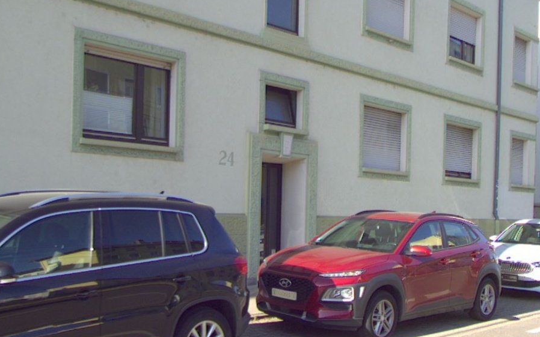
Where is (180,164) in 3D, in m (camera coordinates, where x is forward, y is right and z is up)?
(10.29, -1.55, 0.05)

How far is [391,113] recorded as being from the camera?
14965mm

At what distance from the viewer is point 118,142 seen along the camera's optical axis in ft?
30.7

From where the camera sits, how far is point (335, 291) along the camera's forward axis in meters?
7.20

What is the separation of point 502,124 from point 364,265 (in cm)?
1293

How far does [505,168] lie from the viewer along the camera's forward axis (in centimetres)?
1864

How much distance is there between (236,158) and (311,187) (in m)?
2.03

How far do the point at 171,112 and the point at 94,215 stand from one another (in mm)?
5754

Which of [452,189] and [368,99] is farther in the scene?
[452,189]

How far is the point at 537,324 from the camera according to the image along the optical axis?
28.3ft

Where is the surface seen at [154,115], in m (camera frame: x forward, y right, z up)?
(10.66, -2.07, 0.91)

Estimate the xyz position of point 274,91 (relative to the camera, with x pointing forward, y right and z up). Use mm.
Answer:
(12339, 74, 1503)

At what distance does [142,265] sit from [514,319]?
6.48m

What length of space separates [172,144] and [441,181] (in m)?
8.66

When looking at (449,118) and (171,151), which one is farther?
(449,118)

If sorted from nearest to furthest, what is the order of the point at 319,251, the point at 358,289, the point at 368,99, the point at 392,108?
the point at 358,289 → the point at 319,251 → the point at 368,99 → the point at 392,108

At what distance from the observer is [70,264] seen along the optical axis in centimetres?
507

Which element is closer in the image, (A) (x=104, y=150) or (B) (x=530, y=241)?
(A) (x=104, y=150)

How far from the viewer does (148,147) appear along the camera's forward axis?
9.77 meters

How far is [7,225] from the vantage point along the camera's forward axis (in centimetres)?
424

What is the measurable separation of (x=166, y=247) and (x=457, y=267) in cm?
477

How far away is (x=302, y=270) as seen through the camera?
23.8 feet

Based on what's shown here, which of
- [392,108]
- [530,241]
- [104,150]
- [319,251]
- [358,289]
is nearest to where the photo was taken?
[358,289]
